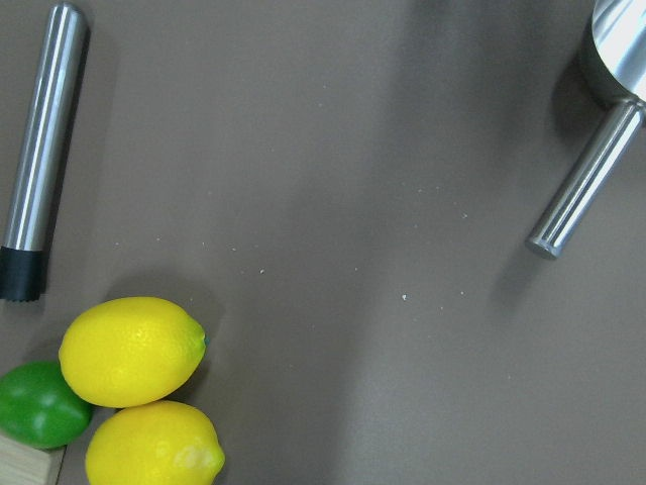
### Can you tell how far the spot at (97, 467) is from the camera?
277 millimeters or so.

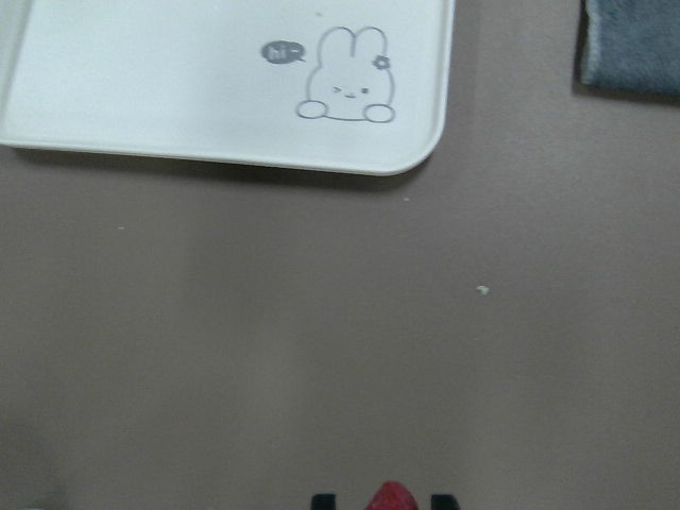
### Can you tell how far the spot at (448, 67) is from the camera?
309 millimeters or so.

